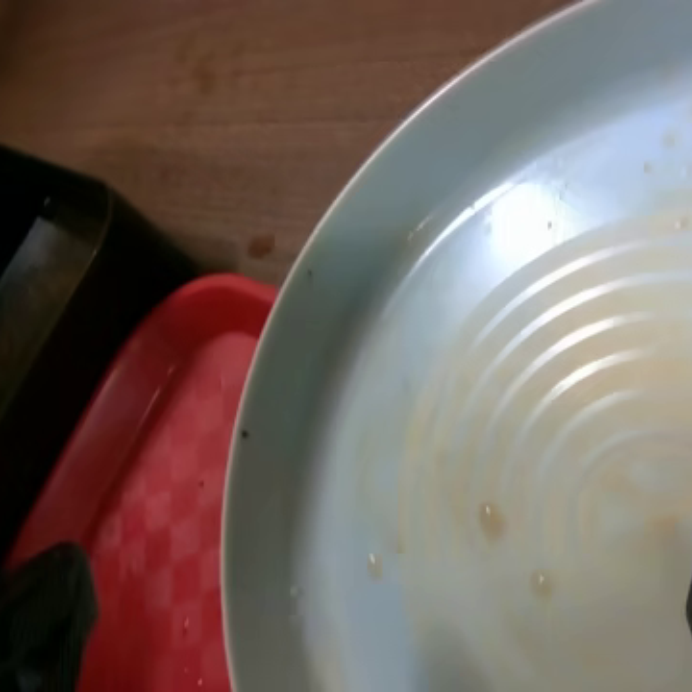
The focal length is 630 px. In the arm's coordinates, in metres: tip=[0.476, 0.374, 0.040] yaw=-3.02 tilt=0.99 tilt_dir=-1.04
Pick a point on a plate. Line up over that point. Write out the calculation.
Plate: pixel (621, 162)
Spot straight below the gripper: (503, 592)
Error right in the picture ≈ 0.039 m
Error up in the picture ≈ 0.090 m
Picture right, in the arm's axes = (cos(yaw), sin(yaw)) = (cos(-3.02), sin(-3.02)) = (-0.993, -0.121)
Picture up, in the arm's axes = (-sin(yaw), cos(yaw)) = (0.121, -0.993)
Move = error right × picture right + error up × picture up = 0.039 × (-0.993, -0.121) + 0.090 × (0.121, -0.993) = (-0.028, -0.094) m
Goal = tip + move = (0.476, 0.374) + (-0.028, -0.094) = (0.448, 0.280) m
Distance to move = √((-0.028)² + (-0.094)²) = 0.098 m
Lined up before the move (within 0.02 m)? 0.098 ≥ 0.02, so no
